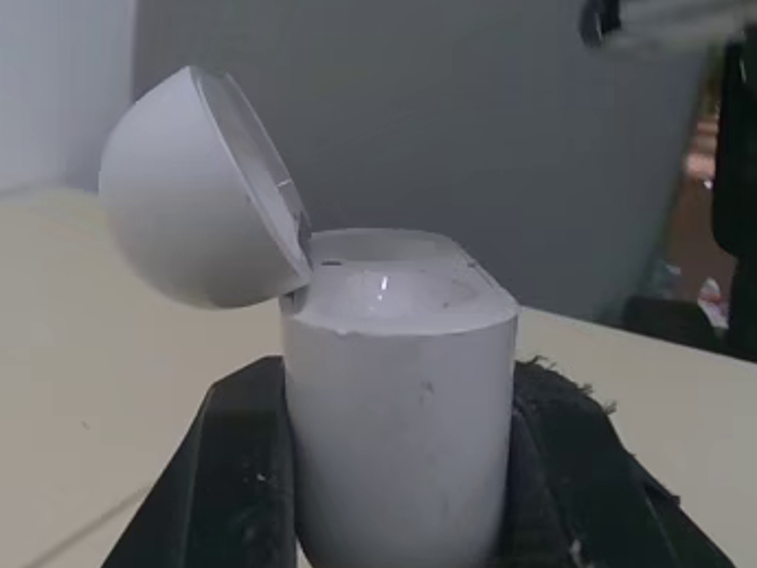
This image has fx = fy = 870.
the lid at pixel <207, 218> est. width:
0.6 inches
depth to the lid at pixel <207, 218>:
2.8 inches
